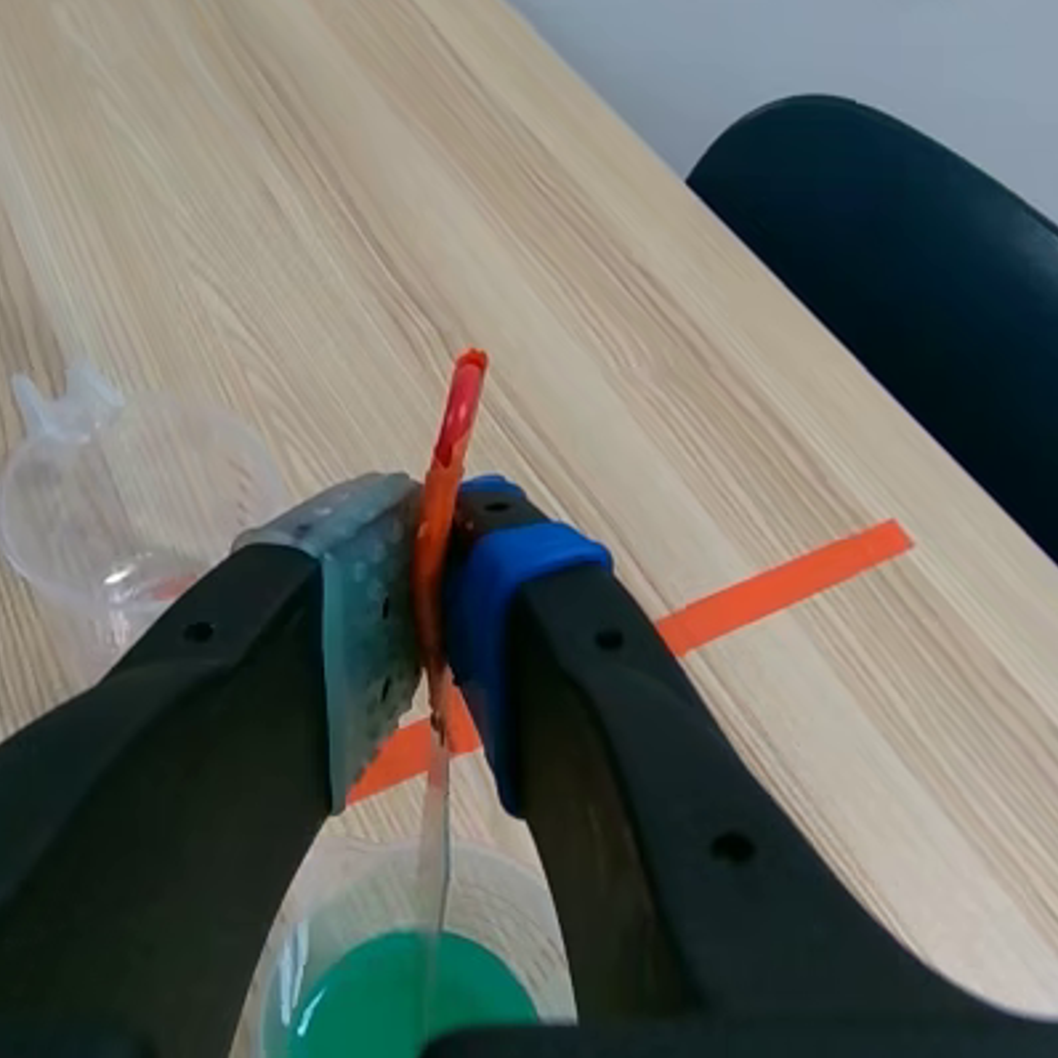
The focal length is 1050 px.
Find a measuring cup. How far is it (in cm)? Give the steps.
Location: (123, 498)
Edge pixels: (13, 567), (189, 405)
Size in the image = sqrt((189 - 13)**2 + (567 - 405)**2) = 239 px
Actual size ~ 8.6 cm
Depth = focal length * actual size / size in the image = 1050 * 8.6 / 239 = 37.8 cm
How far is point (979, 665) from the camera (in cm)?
46.6
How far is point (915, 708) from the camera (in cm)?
44.6
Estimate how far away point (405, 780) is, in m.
0.388
